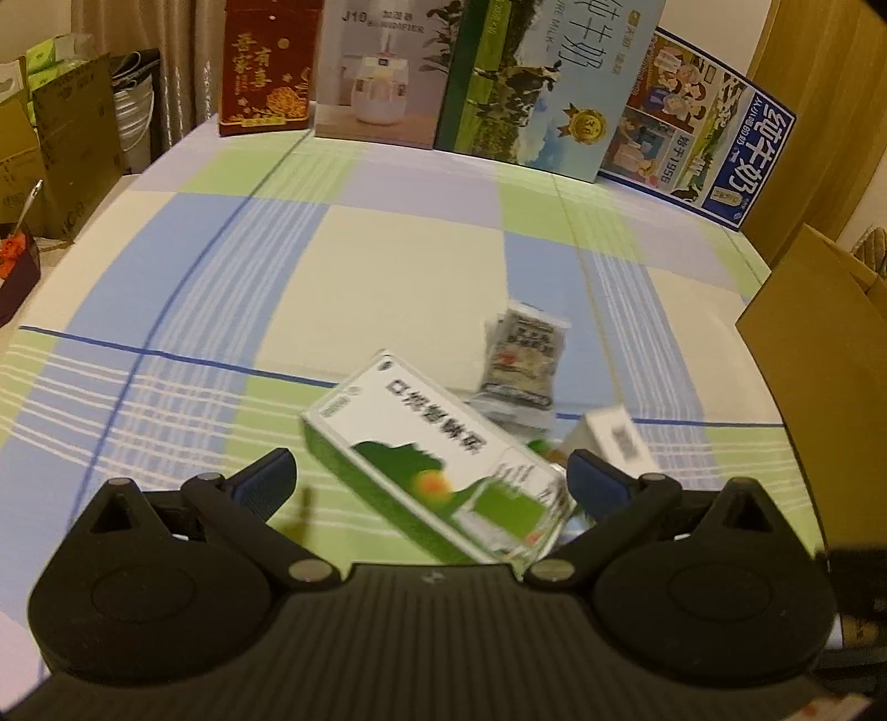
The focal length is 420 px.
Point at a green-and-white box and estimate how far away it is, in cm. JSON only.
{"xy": [437, 460], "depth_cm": 16.3}
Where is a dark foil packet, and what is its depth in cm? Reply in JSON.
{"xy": [524, 355], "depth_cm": 22.0}
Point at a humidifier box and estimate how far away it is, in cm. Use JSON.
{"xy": [383, 72], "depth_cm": 35.2}
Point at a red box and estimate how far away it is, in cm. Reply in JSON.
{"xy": [266, 66], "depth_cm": 33.7}
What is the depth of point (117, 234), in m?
0.26
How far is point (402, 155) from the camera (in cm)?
40.5
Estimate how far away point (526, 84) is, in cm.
36.4
